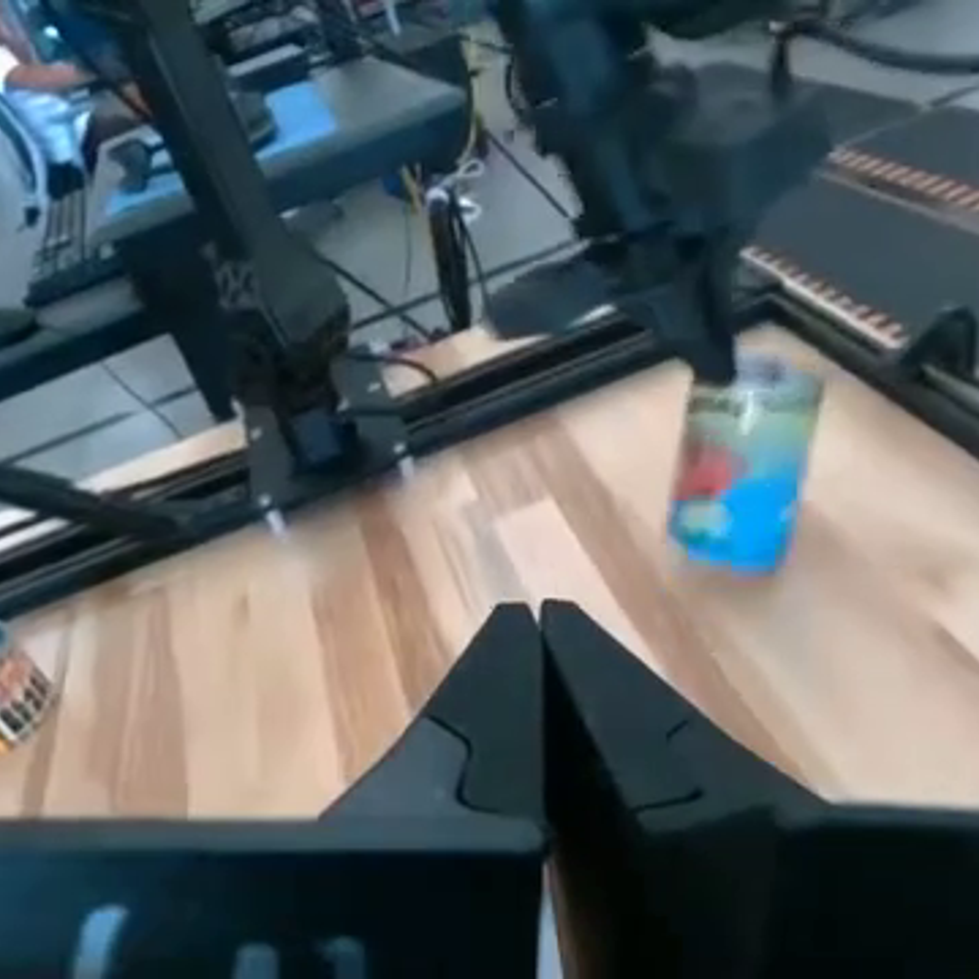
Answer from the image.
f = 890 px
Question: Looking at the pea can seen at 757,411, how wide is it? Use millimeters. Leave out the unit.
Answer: 62

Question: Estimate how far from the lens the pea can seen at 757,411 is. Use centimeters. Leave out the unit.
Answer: 43.5

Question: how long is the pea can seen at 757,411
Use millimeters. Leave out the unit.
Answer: 110

